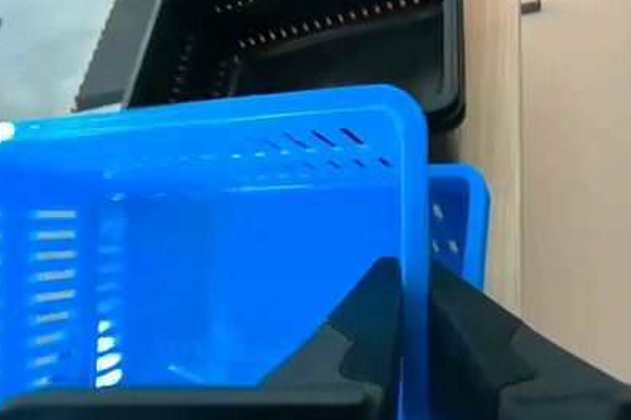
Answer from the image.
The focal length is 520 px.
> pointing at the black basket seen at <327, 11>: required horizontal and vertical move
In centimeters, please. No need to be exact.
3 cm to the left and 5 cm up
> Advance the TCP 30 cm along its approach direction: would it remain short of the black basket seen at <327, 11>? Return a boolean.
false
